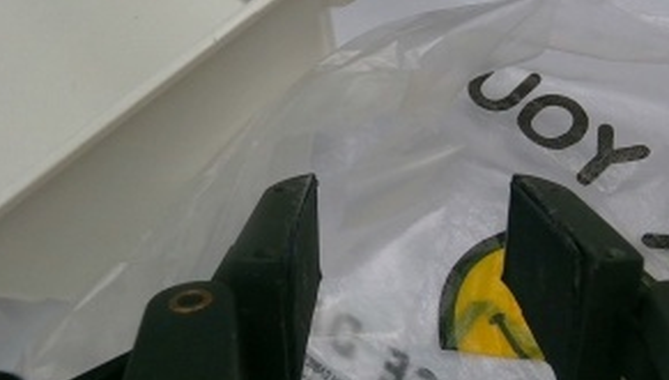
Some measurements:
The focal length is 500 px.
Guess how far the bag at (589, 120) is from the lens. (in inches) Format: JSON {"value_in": 7.6}
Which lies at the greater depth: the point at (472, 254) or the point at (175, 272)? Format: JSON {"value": "point at (472, 254)"}
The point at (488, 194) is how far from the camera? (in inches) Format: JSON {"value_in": 7.9}
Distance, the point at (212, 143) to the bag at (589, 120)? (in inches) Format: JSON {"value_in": 5.9}
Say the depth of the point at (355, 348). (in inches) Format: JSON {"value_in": 7.4}
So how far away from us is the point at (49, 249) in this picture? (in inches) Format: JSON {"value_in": 7.1}
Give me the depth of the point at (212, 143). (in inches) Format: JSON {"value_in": 7.8}
